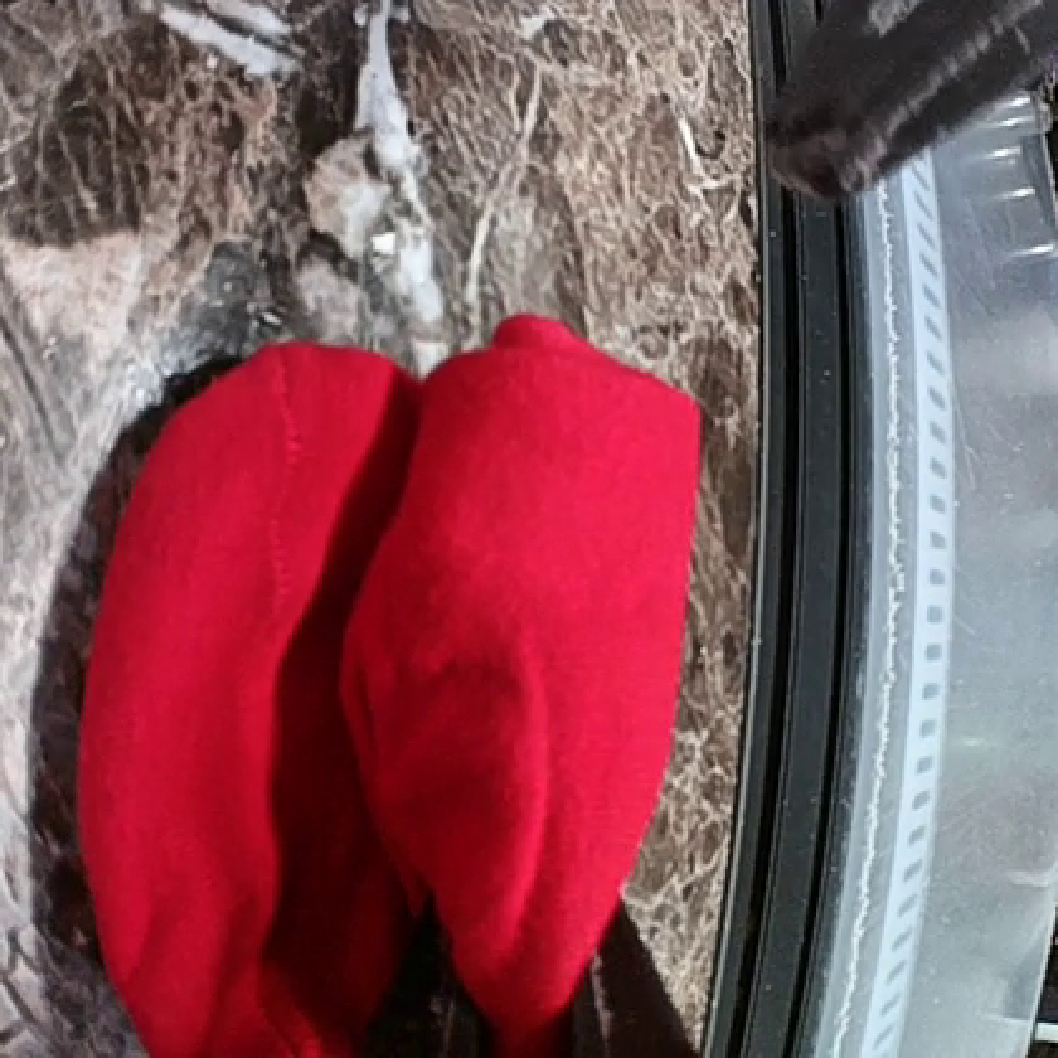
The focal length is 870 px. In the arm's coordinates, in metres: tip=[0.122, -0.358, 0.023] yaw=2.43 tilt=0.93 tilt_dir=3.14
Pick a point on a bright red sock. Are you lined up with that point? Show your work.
Bright red sock: at (515, 636)
Going straight down, the gripper lands at: (450, 882)
Offset right in the image ≈ -0.014 m, after correcting for the viewing angle (in raw pixels, the point is right of the landing spot)
Offset up in the image ≈ 0.034 m
Image right, in the arm's axes = (cos(yaw), sin(yaw)) = (cos(2.43), sin(2.43)) = (-0.757, 0.653)
Image up, in the arm's axes = (-sin(yaw), cos(yaw)) = (-0.653, -0.757)
Move = offset right × image right + offset up × image up = -0.014 × (-0.757, 0.653) + 0.034 × (-0.653, -0.757) = (-0.012, -0.035) m
Target = tip + move = (0.122, -0.358) + (-0.012, -0.035) = (0.110, -0.393) m
Length of the move = √((-0.012)² + (-0.035)²) = 0.037 m
Lined up (within 0.02 m)? 0.037 ≥ 0.02, so no
